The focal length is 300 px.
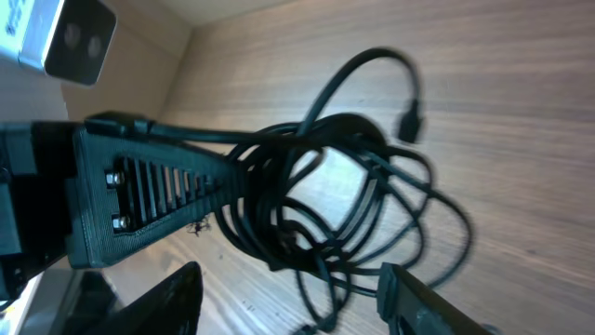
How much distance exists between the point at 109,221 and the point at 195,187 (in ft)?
0.129

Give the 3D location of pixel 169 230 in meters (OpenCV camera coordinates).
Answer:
(-0.059, 0.030, 0.141)

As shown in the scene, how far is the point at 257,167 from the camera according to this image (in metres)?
0.149

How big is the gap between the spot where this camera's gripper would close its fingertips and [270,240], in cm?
6.0

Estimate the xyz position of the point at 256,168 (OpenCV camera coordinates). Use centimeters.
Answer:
(-1.9, 0.1, 14.9)

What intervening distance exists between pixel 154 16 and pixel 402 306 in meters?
0.992

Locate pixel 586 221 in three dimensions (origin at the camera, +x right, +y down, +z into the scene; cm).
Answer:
(26.6, 5.0, 27.3)

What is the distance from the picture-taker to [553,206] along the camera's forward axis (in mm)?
289

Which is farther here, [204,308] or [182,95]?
[182,95]

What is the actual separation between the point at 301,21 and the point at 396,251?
479 millimetres

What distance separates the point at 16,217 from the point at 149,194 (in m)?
0.047

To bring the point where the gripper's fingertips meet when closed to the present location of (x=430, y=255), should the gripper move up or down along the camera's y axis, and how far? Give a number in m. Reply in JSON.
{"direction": "down", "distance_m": 0.067}

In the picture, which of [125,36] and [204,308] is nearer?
[204,308]

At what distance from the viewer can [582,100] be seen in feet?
0.976

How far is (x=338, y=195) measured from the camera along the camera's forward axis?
1.453 feet

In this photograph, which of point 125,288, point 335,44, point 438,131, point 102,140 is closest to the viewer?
point 102,140

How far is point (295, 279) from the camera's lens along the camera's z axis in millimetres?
452

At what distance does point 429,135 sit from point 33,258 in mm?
390

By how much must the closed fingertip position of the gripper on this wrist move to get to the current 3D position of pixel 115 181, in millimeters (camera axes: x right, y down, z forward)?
(-78, -28, 36)

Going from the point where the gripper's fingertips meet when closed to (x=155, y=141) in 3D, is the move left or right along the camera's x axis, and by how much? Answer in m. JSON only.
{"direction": "left", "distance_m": 0.064}

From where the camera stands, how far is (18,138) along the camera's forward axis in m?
0.108

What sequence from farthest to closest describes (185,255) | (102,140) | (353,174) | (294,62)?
(185,255) → (294,62) → (353,174) → (102,140)

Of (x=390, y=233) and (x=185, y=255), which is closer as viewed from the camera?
(x=390, y=233)

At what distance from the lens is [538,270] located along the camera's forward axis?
0.283 metres

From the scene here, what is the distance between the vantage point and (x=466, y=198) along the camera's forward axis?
0.338 meters

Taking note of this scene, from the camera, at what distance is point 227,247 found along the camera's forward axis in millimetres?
564

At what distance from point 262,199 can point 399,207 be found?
278mm
